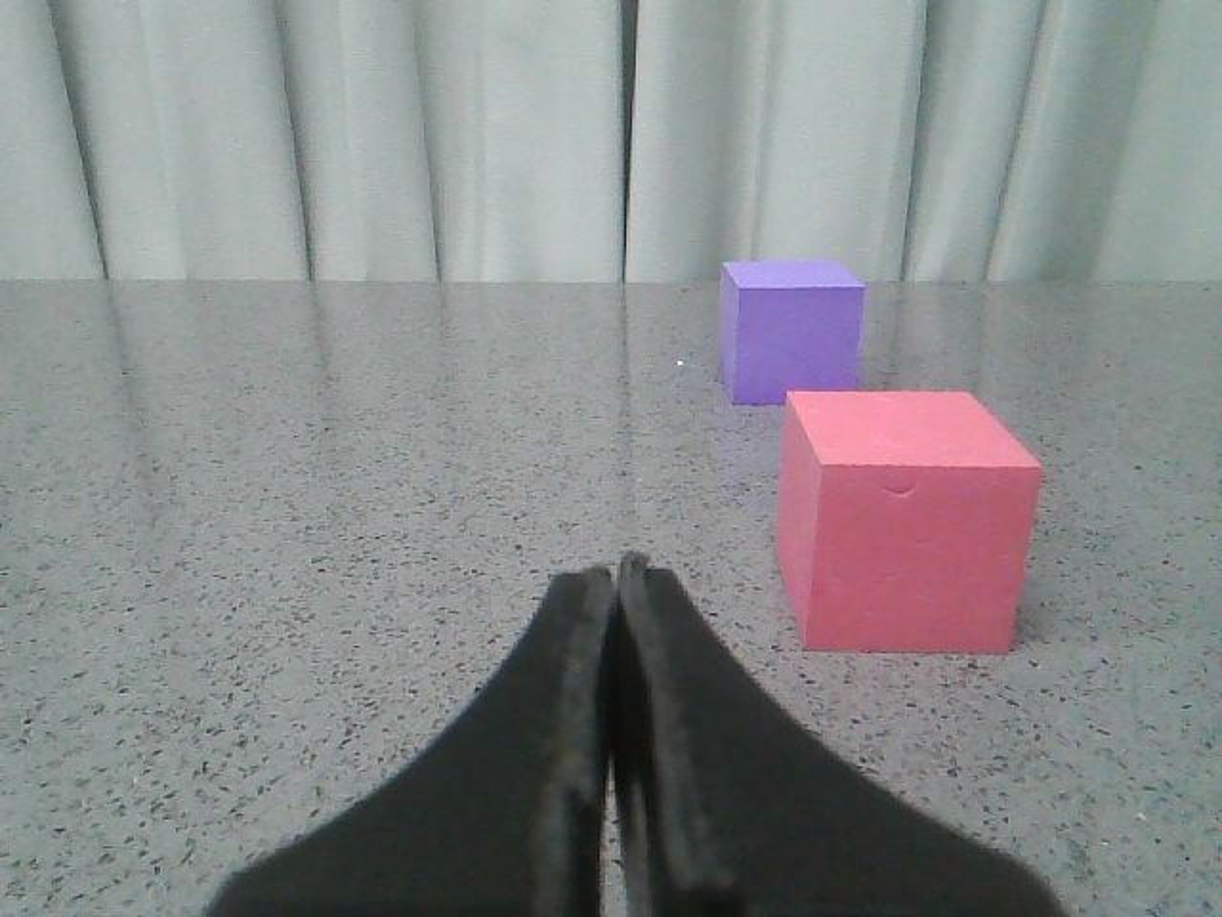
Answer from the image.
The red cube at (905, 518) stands 61 millimetres high.
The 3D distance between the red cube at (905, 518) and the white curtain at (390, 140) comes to 545 millimetres.
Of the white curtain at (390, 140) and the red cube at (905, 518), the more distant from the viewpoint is the white curtain.
